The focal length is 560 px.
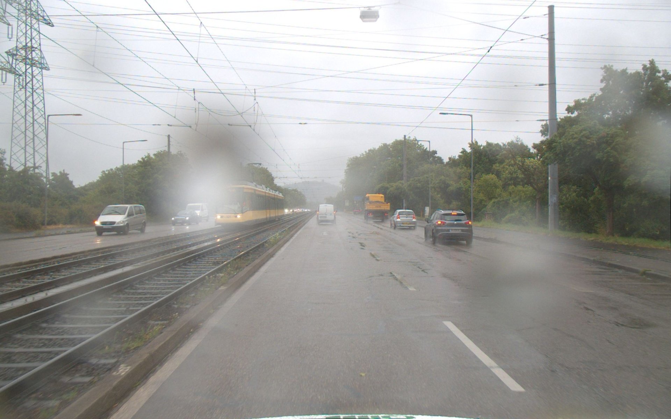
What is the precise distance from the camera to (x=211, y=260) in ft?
58.9

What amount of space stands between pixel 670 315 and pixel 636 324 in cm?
85

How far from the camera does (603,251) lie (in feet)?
58.9

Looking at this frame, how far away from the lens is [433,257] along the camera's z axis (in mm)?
17596

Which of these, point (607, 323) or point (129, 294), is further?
point (129, 294)

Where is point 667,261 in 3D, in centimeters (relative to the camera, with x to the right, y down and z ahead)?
(852, 137, 1472)

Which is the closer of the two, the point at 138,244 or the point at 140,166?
the point at 138,244

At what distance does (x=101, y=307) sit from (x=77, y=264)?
7697mm

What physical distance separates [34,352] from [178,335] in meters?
1.95

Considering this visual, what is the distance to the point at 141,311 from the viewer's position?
920 cm

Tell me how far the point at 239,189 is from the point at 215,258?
22514mm

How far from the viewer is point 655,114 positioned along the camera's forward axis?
3173 centimetres

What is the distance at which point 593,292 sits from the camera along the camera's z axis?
10.3 metres

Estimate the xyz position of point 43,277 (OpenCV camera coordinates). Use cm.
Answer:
(-736, 168, 1394)

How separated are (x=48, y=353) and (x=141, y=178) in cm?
7006

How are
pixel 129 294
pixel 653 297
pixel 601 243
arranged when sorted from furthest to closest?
pixel 601 243
pixel 129 294
pixel 653 297

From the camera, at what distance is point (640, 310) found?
8507 millimetres

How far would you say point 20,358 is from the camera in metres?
6.46

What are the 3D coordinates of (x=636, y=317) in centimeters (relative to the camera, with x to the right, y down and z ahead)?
(419, 151, 800)

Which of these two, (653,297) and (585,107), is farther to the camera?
(585,107)

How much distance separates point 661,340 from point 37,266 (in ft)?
49.3

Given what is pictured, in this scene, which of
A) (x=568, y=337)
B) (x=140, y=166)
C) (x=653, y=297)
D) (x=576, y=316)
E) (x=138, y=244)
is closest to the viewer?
(x=568, y=337)

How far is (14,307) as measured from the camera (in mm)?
8920
